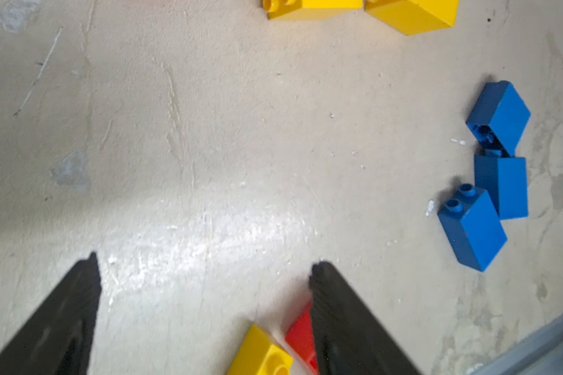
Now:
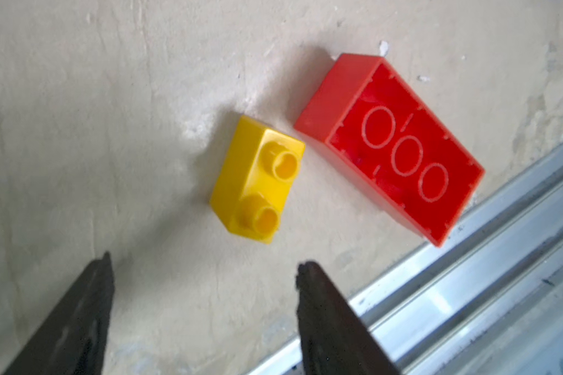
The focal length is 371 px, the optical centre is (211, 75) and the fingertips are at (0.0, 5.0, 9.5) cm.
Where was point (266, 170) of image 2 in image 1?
out of view
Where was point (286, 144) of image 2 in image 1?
[283, 358]
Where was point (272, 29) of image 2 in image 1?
[280, 266]
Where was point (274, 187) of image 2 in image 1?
out of view
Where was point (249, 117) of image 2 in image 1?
[257, 326]
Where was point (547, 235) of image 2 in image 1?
out of view
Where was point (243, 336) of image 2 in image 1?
out of view
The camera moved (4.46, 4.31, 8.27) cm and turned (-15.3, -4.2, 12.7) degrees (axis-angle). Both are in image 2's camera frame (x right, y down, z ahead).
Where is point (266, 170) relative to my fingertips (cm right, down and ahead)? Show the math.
Same point in image 1: out of view, so can't triangulate
Depth by eye ≈ 11.2 cm
Right of the camera ≈ 1.7 cm
Down from the camera ≈ 2.7 cm
From the fingertips = (right, down, depth) − fingertips = (1.7, 2.7, 11.2) − (0.0, 5.0, 9.5) = (1.7, -2.3, 1.7) cm
Would the fingertips close on that exact spot? no
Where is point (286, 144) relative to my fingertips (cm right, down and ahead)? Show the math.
Same point in image 1: (283, 358)
Lens distortion: small, but non-square pixels can throw off triangulation
Depth by eye ≈ 11.3 cm
Right of the camera = (x − centre x) × depth ÷ focal length = (286 − 211) × 11.3 ÷ 371 = 2.3 cm
Down from the camera = (y − centre y) × depth ÷ focal length = (144 − 75) × 11.3 ÷ 371 = 2.1 cm
From the fingertips = (right, down, depth) − fingertips = (2.3, 2.1, 11.3) − (0.0, 5.0, 9.5) = (2.3, -2.9, 1.8) cm
Would the fingertips close on that exact spot? no
